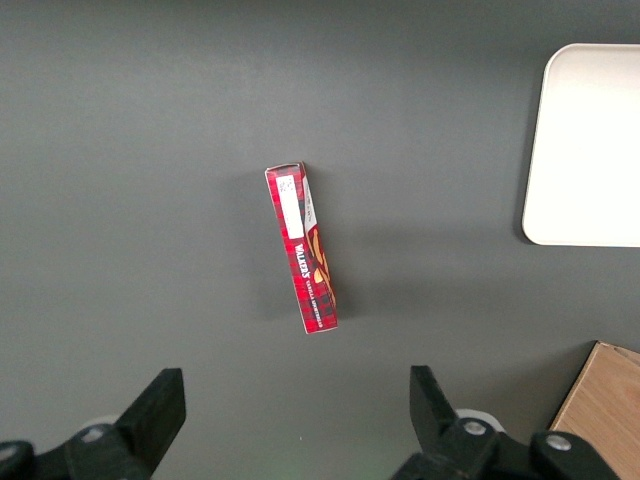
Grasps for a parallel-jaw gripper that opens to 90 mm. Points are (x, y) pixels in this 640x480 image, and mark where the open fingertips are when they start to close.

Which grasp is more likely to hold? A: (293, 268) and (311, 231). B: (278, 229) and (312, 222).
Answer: B

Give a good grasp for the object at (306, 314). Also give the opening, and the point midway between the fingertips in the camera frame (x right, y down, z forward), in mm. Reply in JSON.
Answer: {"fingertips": [[281, 252], [320, 244]], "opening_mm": 50, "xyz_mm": [-27, 4, 492]}

